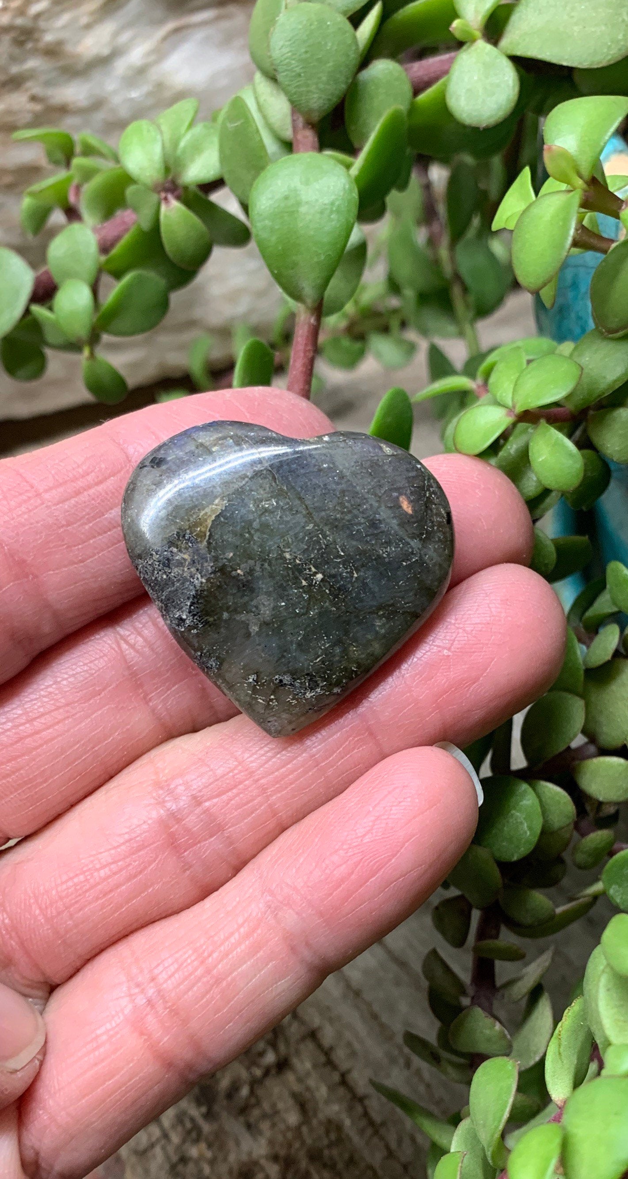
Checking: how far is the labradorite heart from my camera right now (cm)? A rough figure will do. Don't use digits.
fourteen centimetres
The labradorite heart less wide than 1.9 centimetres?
no
